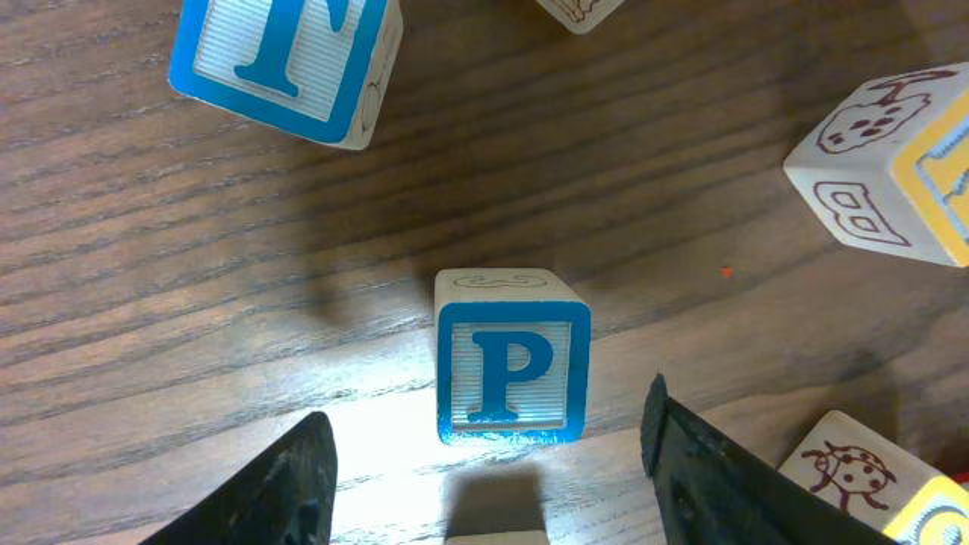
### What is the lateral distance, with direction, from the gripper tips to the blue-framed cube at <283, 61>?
32 millimeters to the left

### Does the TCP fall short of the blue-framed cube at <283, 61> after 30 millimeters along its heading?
no

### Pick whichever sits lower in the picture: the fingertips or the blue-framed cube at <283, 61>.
the fingertips

